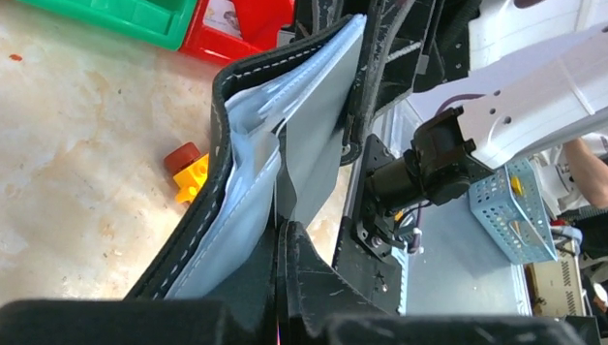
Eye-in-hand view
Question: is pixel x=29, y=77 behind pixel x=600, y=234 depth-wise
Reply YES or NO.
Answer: NO

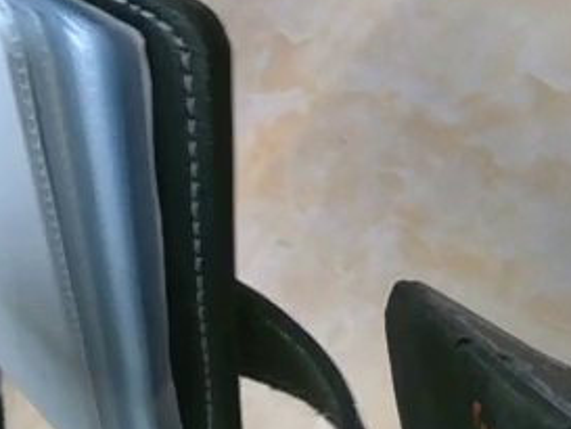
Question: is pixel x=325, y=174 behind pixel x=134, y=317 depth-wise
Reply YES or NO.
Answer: YES

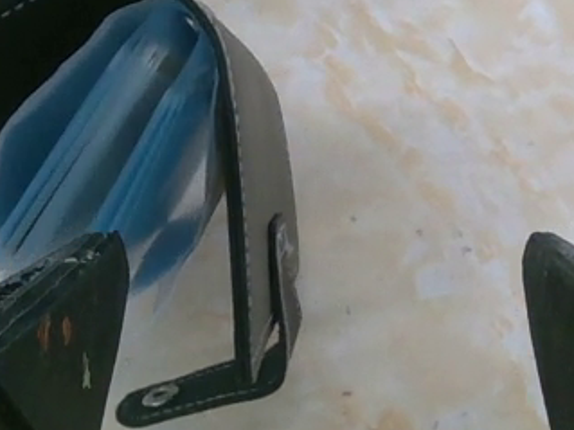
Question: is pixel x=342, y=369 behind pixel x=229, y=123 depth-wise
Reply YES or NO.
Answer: YES

